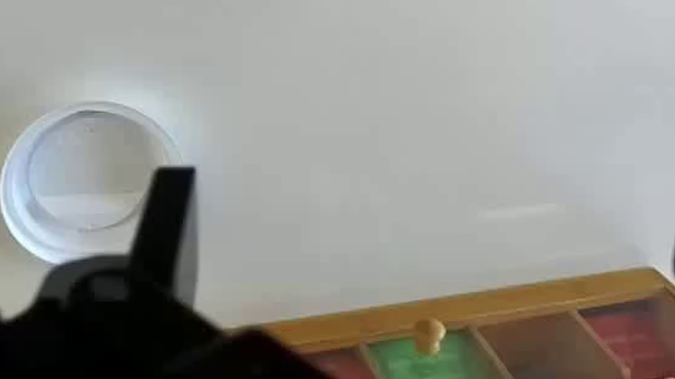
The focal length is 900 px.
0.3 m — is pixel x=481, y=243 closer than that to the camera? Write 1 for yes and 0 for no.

0

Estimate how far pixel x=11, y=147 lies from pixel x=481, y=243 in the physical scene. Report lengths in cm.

approx. 28.7 cm

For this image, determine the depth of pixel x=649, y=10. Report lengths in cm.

approx. 52.1 cm

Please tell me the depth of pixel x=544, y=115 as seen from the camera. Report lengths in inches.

approx. 21.0 in

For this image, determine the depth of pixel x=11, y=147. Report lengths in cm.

approx. 43.6 cm

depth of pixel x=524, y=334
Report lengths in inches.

approx. 23.3 in

